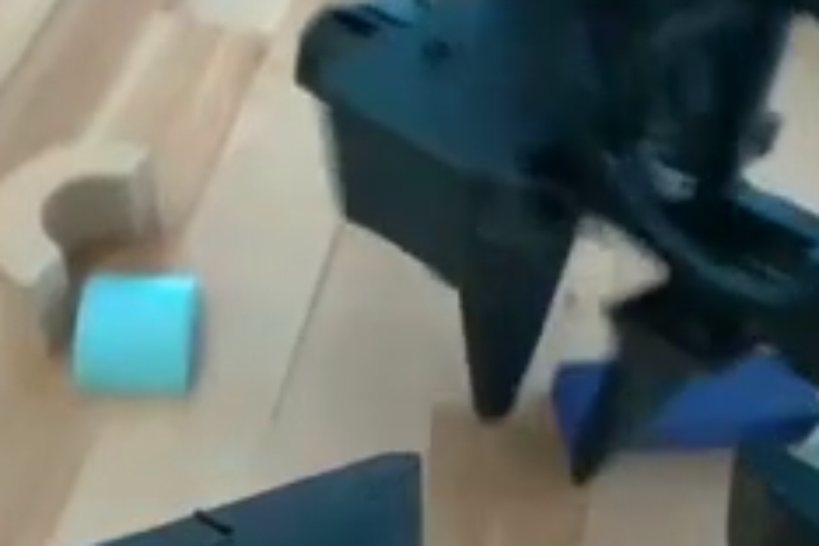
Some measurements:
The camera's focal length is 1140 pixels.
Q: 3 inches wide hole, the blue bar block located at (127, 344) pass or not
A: yes
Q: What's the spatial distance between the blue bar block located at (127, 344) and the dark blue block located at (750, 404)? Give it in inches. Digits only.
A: 6.8
